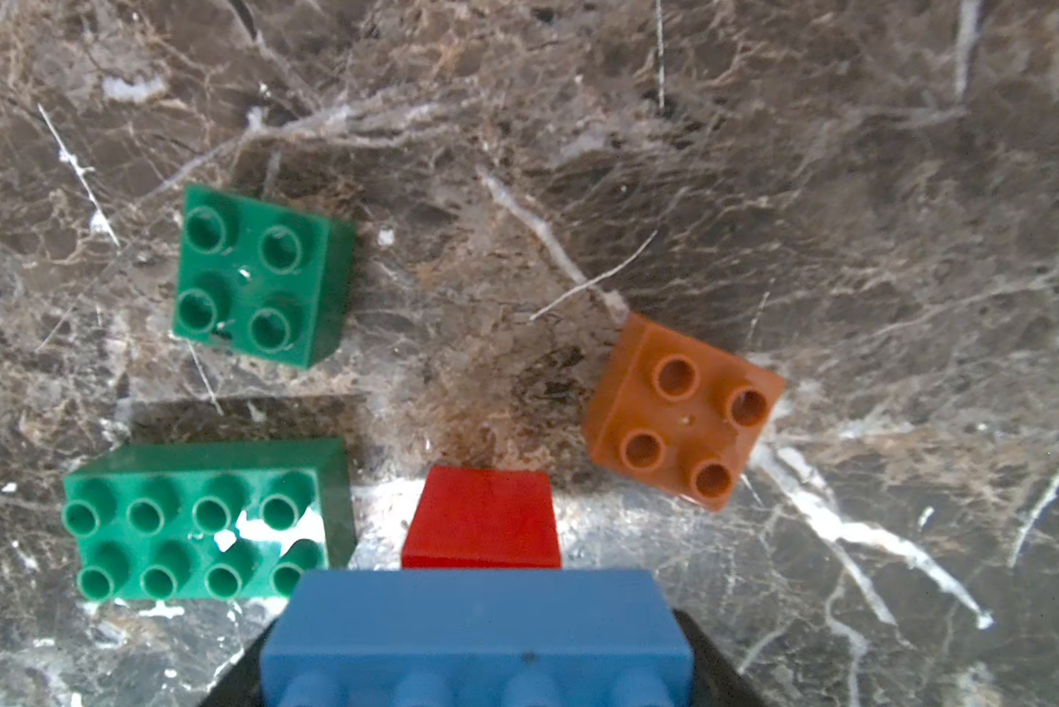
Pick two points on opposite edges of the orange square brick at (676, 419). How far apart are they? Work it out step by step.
True span ≈ 3.2 cm
Edge pixels: (648, 485), (709, 345)
Span in pixels = √((709 − 648)² + (485 − 345)²) = 153 px
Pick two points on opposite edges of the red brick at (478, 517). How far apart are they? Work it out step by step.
True span ≈ 3.2 cm
Edge pixels: (413, 517), (555, 517)
Span in pixels = 555 − 413 = 142 px
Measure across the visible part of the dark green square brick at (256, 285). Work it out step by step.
True span ≈ 3.2 cm
Edge pixels: (240, 353), (277, 205)
Span in pixels = √((277 − 240)² + (353 − 205)²) = 153 px
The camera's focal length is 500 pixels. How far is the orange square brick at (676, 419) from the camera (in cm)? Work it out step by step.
Distance from the camera = focal length × true span ÷ span in pixels = 500 × 3.2 ÷ 153 = 10.5 cm
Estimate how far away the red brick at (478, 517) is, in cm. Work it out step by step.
Distance from the camera = focal length × true span ÷ span in pixels = 500 × 3.2 ÷ 142 = 11.3 cm
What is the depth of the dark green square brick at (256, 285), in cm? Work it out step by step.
Distance from the camera = focal length × true span ÷ span in pixels = 500 × 3.2 ÷ 153 = 10.5 cm
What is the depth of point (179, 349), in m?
0.13
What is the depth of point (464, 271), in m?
0.12
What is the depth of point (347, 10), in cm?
11.5
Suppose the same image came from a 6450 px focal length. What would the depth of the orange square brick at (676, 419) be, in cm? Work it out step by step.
Distance from the camera = focal length × true span ÷ span in pixels = 6450 × 3.2 ÷ 153 = 134.9 cm
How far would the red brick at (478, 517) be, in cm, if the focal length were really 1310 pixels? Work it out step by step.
Distance from the camera = focal length × true span ÷ span in pixels = 1310 × 3.2 ÷ 142 = 29.5 cm
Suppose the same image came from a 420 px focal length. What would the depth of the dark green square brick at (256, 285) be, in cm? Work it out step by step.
Distance from the camera = focal length × true span ÷ span in pixels = 420 × 3.2 ÷ 153 = 8.8 cm
